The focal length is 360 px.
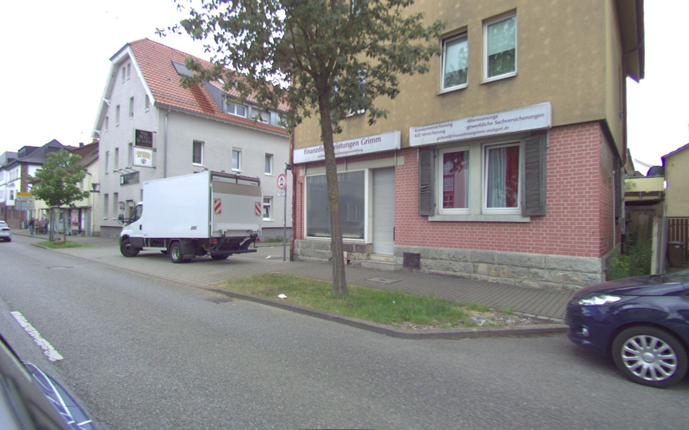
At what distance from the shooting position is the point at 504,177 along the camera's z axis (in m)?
8.68

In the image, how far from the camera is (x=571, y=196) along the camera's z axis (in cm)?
739

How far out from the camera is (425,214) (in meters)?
9.45

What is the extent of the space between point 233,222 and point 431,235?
654cm

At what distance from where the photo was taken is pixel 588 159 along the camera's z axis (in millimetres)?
7191

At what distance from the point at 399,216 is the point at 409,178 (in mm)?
1079

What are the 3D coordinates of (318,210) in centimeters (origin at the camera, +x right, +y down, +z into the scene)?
(-72, -11, 1235)

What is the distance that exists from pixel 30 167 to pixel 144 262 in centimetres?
5352

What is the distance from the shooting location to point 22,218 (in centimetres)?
5056

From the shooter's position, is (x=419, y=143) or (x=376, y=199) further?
(x=376, y=199)

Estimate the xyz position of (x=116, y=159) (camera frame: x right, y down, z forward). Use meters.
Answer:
(-16.16, -3.80, 26.00)

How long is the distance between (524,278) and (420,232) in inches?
108

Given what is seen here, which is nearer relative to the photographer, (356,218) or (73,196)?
(356,218)

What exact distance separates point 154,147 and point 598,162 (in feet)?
71.0

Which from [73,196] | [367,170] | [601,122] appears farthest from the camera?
[73,196]

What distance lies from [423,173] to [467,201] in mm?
1316

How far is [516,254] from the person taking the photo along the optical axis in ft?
26.3

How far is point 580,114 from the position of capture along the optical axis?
723 centimetres

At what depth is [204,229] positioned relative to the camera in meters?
11.6

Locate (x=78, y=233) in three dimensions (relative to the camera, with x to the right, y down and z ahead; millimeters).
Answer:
(-23693, 1723, 32546)

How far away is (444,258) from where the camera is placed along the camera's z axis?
9121 mm

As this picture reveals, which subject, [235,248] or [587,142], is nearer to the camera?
[587,142]

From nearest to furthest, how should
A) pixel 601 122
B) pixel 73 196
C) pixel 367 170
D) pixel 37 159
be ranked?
pixel 601 122 < pixel 367 170 < pixel 73 196 < pixel 37 159
